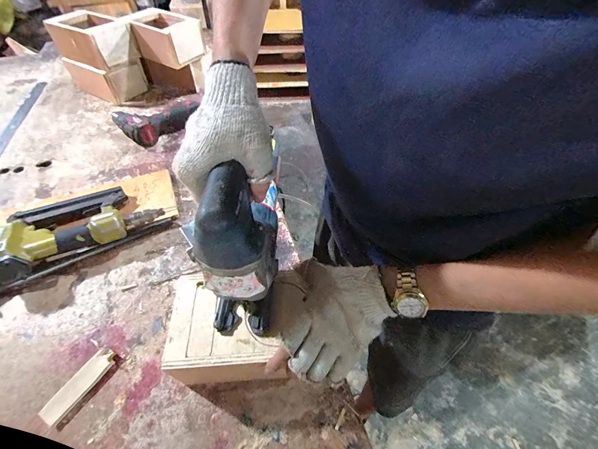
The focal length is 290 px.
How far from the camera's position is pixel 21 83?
897 mm

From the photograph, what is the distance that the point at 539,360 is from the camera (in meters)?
1.067

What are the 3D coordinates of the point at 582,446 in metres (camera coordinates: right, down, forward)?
(0.891, 0.697, 0.914)

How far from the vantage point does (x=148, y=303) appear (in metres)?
0.469

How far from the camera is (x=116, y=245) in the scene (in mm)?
526

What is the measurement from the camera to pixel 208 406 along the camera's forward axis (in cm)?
37.8

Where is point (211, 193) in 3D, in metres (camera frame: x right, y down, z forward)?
(-0.069, -0.025, 0.229)

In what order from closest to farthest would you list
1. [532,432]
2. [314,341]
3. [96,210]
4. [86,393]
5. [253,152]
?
1. [253,152]
2. [314,341]
3. [86,393]
4. [96,210]
5. [532,432]

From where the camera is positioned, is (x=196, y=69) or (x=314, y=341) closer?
(x=314, y=341)

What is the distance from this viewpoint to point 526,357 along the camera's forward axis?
3.513 feet

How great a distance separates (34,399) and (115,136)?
58.9cm

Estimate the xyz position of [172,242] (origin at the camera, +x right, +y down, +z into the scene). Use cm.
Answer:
(-23.5, 3.4, 54.1)

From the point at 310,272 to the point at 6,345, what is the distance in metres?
0.459

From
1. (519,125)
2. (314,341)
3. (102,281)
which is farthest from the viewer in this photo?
(102,281)

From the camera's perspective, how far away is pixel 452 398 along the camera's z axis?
1.019m

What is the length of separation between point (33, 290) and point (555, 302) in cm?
69.7

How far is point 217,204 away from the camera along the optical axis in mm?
222

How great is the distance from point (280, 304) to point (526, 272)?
26.4 cm

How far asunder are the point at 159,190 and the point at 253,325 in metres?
0.399

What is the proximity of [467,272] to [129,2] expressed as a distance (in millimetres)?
2715

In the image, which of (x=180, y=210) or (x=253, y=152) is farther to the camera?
(x=180, y=210)

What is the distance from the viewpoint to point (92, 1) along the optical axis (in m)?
1.971

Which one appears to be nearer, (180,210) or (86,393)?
(86,393)
